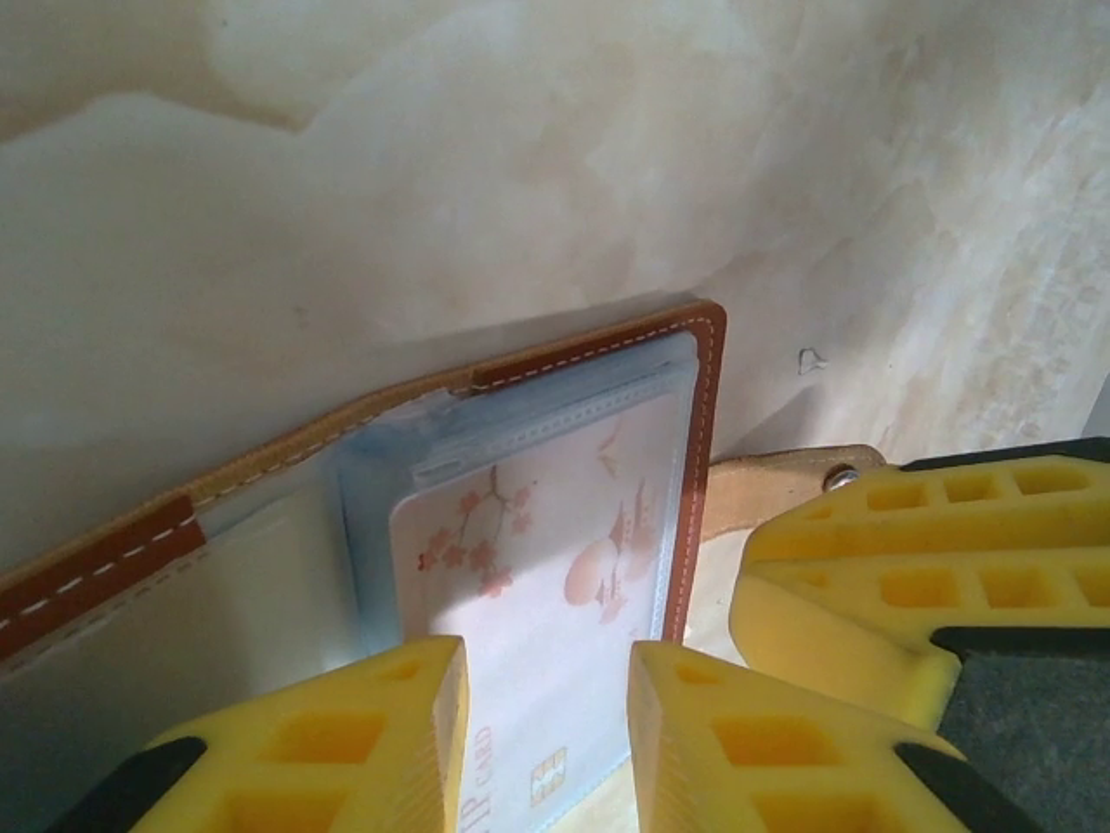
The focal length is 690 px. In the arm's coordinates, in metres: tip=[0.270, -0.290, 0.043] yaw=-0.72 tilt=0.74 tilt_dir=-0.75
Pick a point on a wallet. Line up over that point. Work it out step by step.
Wallet: at (507, 504)
Where the gripper would land: (491, 622)
Error right in the picture ≈ 0.003 m
Error up in the picture ≈ 0.019 m
Picture right, in the arm's axes = (cos(yaw), sin(yaw)) = (cos(-0.72), sin(-0.72)) = (0.752, -0.659)
Picture up, in the arm's axes = (-sin(yaw), cos(yaw)) = (0.659, 0.752)
Move = error right * picture right + error up * picture up = 0.003 * (0.752, -0.659) + 0.019 * (0.659, 0.752) = (0.015, 0.012) m
New position = tip + move = (0.270, -0.290) + (0.015, 0.012) = (0.285, -0.278) m
Distance to move = sqrt(0.015^2 + 0.012^2) = 0.019 m
Lined up already (within 0.02 m)? 0.019 < 0.02, so yes
